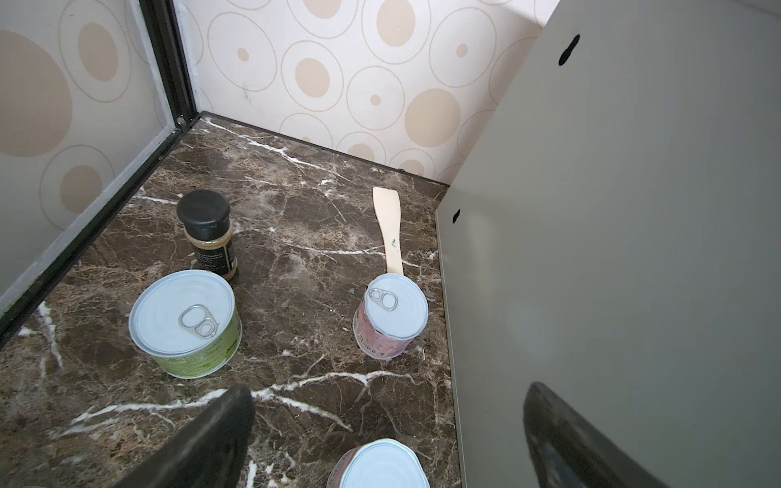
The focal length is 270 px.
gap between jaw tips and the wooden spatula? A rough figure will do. The distance from the fingertips to the wooden spatula is 42 cm.
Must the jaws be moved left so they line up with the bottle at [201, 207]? yes
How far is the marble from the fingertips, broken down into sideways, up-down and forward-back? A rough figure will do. The move that takes the tool tip to the marble, in its own frame, is 24 cm to the left, 13 cm down and 9 cm forward.
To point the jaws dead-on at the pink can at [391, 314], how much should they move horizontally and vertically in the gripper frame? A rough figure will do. To line the gripper up with the pink can at [391, 314] in its own frame, it should move 1 cm to the right and 11 cm down.
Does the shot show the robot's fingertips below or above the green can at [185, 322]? In the shot, the robot's fingertips are below the green can at [185, 322].
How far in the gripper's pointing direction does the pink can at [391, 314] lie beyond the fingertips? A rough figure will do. To be level with the pink can at [391, 314], the gripper must still advance 17 cm.
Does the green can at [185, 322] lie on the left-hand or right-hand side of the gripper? To bring the tool in line with the green can at [185, 322], nudge it left.
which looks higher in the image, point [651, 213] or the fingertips Point [651, 213] is higher in the image.
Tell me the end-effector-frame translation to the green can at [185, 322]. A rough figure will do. The hand-frame displacement from the fingertips to the green can at [185, 322] is 17 cm to the left, 7 cm down and 12 cm forward.
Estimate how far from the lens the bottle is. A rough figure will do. In camera coordinates, the bottle has a depth of 25 cm.
